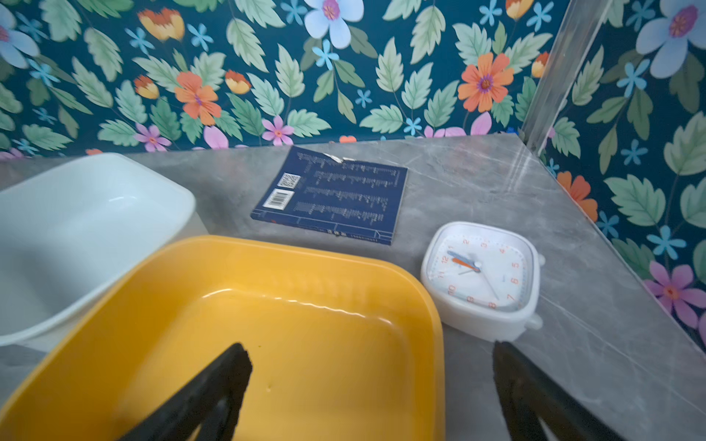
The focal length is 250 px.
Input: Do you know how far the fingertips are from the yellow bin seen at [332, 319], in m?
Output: 0.141 m
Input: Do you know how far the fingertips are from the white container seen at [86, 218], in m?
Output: 0.450 m
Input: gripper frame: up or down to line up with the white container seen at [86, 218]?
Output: down
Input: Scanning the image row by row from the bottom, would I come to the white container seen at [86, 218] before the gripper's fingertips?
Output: no
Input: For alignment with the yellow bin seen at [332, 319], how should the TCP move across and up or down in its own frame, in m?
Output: left 0.032 m, then down 0.093 m
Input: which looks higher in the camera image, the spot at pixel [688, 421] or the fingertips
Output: the fingertips
